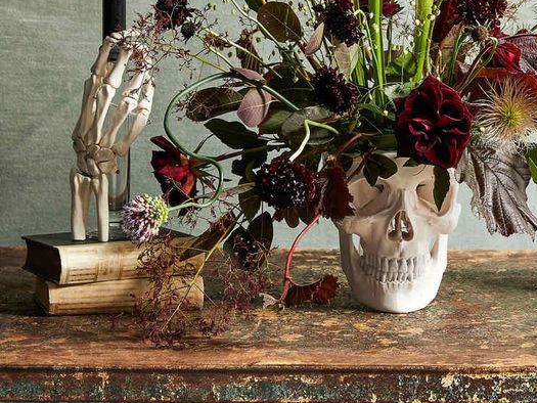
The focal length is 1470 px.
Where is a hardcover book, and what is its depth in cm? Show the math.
Location: (87, 258)
Endpoints: (26, 260), (199, 258)
Apparent size = sqrt((199 - 26)**2 + (260 - 258)**2) = 173 px
True size ~ 18.3 cm
Distance from the camera = focal length * true size / apparent size = 1470 * 18.3 / 173 = 155.5 cm
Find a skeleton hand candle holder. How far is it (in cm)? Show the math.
Location: (101, 137)
Endpoints: (81, 239), (126, 33)
Apparent size = sqrt((126 - 81)**2 + (239 - 33)**2) = 211 px
True size ~ 22.9 cm
Distance from the camera = focal length * true size / apparent size = 1470 * 22.9 / 211 = 159.5 cm
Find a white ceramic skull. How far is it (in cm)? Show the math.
Location: (397, 238)
Endpoints: (383, 308), (413, 167)
Apparent size = sqrt((413 - 383)**2 + (308 - 167)**2) = 144 px
True size ~ 15.2 cm
Distance from the camera = focal length * true size / apparent size = 1470 * 15.2 / 144 = 155.2 cm
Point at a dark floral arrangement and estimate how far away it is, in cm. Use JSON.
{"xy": [382, 48], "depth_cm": 152.7}
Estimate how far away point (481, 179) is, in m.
1.482
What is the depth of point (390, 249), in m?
1.533
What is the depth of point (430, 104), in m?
1.416
